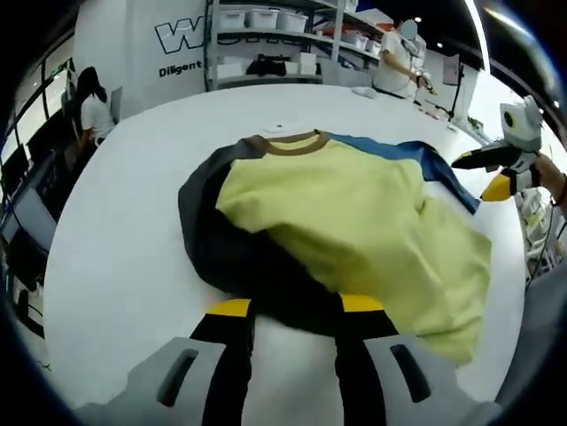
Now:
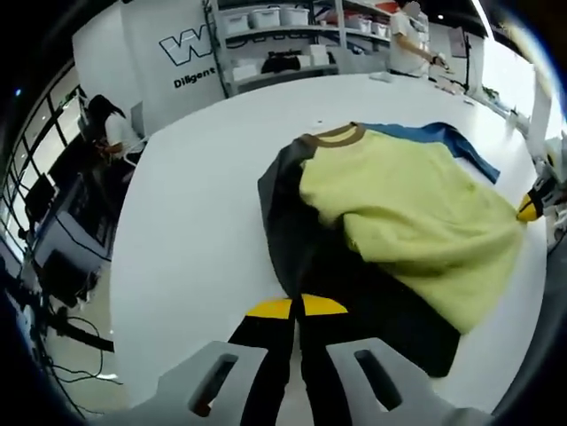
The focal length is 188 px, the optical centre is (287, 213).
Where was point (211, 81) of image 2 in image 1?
[195, 75]
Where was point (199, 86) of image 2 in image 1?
[183, 78]
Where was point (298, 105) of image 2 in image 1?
[265, 107]
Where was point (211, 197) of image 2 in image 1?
[141, 200]
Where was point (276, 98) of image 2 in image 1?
[247, 98]
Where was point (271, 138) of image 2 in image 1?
[223, 140]
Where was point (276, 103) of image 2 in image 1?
[245, 103]
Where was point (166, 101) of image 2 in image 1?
[148, 89]
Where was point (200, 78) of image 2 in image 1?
[185, 70]
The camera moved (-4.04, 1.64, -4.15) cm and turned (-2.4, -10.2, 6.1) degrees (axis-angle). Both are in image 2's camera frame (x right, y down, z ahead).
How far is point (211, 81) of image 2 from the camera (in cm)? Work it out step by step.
In image 1: (195, 75)
Lens distortion: too large to triangulate
Depth by eye ≈ 175.5 cm
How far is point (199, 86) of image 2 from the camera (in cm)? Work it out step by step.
In image 1: (183, 78)
Lens distortion: too large to triangulate
Depth by eye ≈ 172.7 cm
